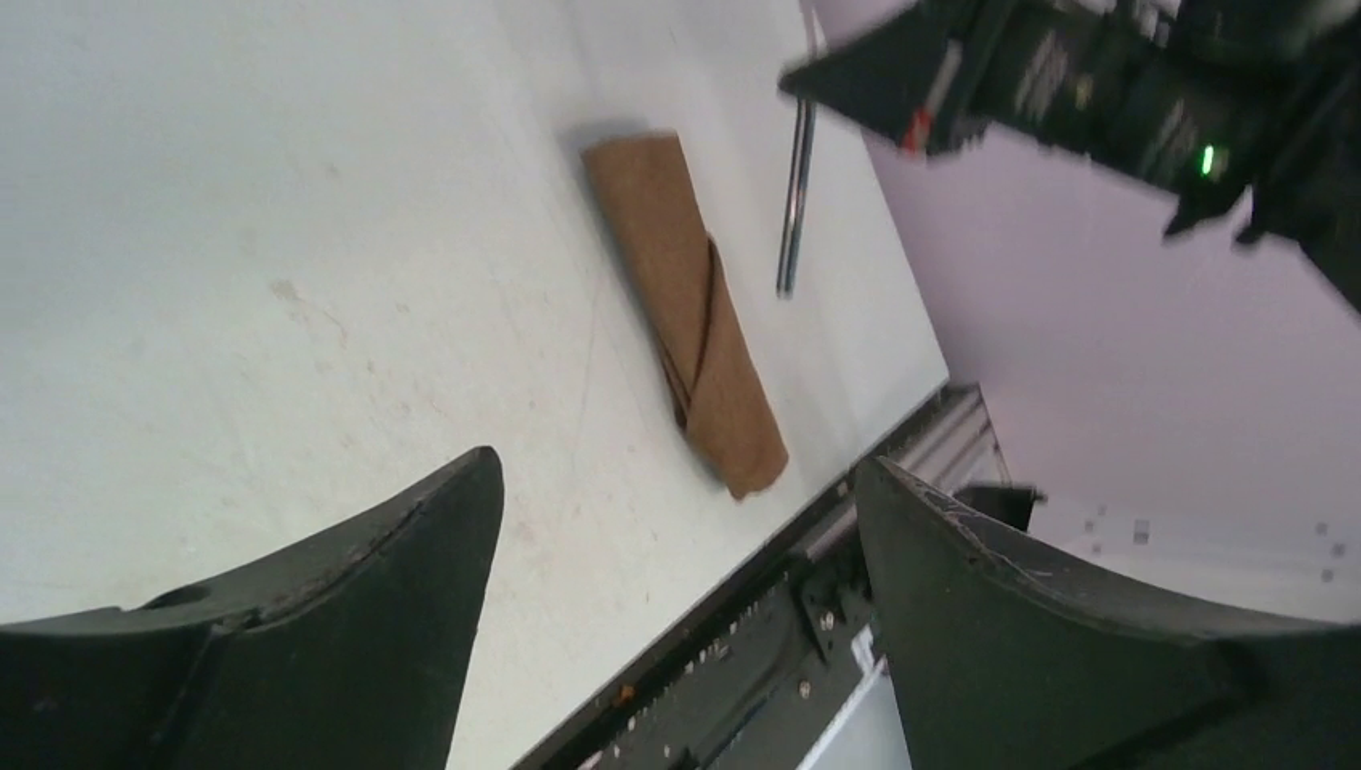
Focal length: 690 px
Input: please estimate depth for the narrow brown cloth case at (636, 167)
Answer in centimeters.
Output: Roughly 45.4 centimeters from the viewpoint.
